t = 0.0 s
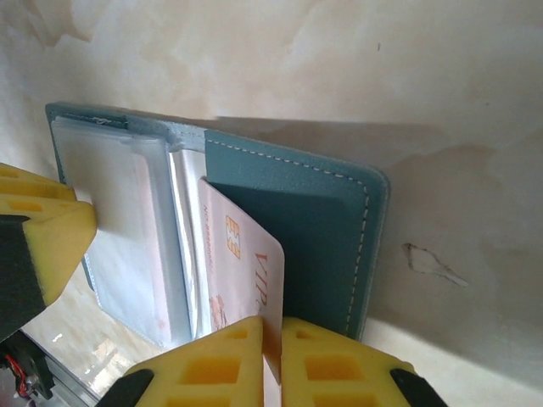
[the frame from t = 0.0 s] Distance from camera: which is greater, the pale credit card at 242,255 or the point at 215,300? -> point at 215,300
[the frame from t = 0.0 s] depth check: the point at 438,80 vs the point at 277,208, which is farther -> point at 277,208
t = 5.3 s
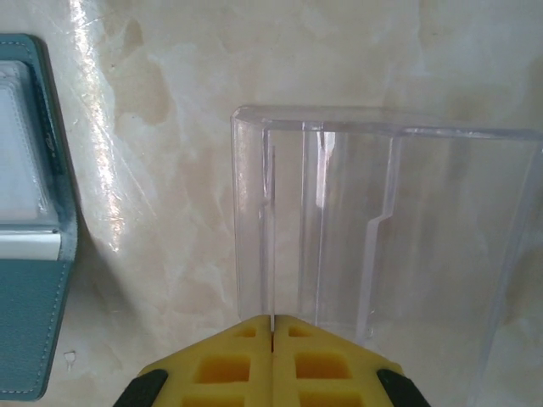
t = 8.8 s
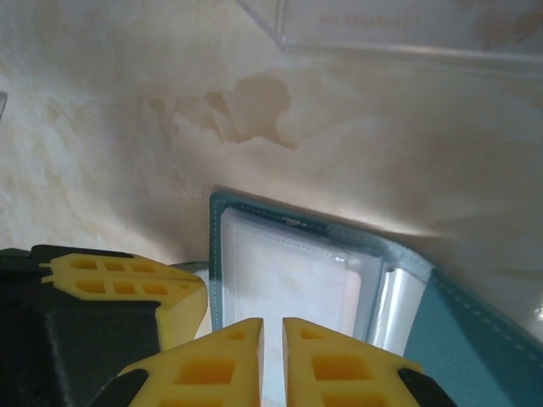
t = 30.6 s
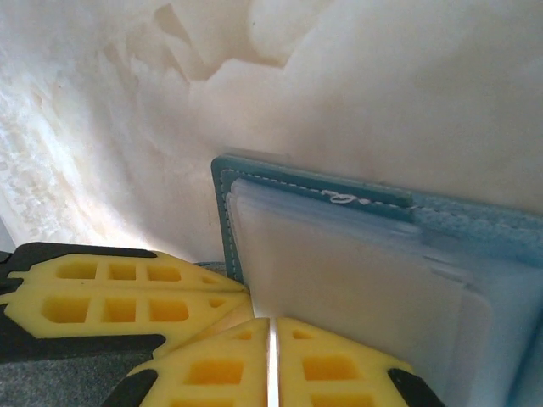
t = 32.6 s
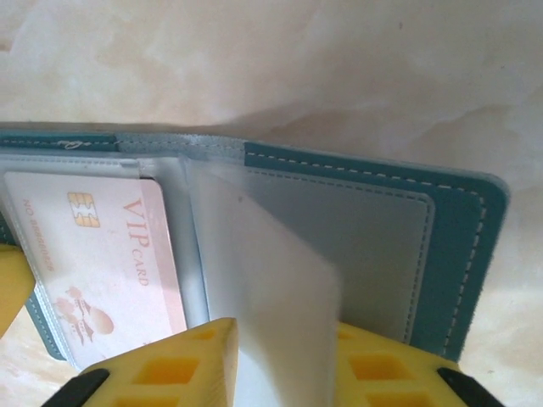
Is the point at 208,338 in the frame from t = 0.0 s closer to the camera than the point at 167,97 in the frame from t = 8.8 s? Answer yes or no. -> Yes
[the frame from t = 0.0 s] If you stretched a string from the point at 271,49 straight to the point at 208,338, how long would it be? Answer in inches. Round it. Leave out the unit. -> 3
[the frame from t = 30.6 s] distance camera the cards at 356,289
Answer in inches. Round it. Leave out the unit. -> 3
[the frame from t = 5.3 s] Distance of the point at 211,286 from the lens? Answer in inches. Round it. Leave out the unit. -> 7
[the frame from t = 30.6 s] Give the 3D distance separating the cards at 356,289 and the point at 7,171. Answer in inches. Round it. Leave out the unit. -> 14
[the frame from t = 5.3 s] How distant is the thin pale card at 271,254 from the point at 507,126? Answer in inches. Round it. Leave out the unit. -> 4
